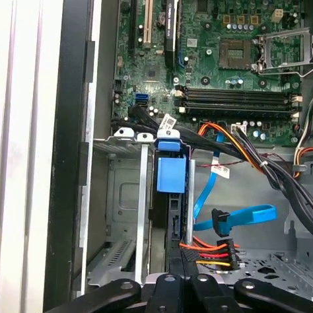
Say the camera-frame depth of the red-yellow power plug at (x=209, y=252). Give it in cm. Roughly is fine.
20 cm.
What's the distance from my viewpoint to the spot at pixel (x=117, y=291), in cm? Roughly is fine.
10 cm.
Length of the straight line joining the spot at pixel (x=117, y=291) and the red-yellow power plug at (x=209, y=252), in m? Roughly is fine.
0.11 m.
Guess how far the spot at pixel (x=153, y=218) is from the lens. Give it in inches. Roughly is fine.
8 in.
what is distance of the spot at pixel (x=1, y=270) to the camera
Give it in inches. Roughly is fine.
14 in.
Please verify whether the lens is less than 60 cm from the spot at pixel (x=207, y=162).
Yep.
